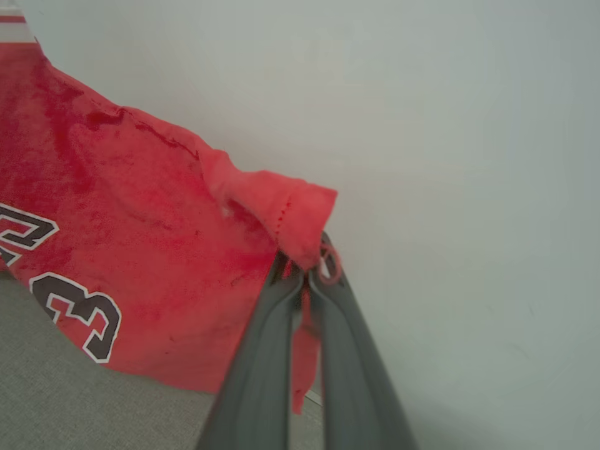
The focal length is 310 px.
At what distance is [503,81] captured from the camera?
200 mm

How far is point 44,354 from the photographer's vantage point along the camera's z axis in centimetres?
24.6

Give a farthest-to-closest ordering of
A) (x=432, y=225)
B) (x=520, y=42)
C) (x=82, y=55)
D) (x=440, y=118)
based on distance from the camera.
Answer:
(x=82, y=55)
(x=432, y=225)
(x=440, y=118)
(x=520, y=42)

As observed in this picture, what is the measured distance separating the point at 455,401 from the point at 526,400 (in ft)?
0.255

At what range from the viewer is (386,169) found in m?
0.262

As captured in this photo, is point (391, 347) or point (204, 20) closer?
point (204, 20)

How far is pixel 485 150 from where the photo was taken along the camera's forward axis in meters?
0.224

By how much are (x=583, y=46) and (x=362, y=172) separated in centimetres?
16.4

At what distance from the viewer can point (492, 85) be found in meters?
0.203

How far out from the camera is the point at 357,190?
0.926 ft

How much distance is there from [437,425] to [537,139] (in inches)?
15.55

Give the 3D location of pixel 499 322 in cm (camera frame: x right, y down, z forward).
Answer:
(19.4, 9.5, 29.4)

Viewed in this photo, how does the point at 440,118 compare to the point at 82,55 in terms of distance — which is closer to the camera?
the point at 440,118

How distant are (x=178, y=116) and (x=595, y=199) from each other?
370 mm

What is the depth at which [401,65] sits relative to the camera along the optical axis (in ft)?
0.717

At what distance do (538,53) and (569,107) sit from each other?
41 millimetres

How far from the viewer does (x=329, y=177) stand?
287mm

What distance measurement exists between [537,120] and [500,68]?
0.044 m

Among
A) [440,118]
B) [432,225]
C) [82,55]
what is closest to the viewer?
[440,118]

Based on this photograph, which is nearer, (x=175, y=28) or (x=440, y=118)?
(x=440, y=118)

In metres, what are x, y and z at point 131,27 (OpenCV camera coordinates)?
(-0.163, -0.191, 0.290)

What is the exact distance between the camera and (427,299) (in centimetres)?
31.4

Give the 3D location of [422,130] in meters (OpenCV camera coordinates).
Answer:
(0.095, -0.073, 0.235)
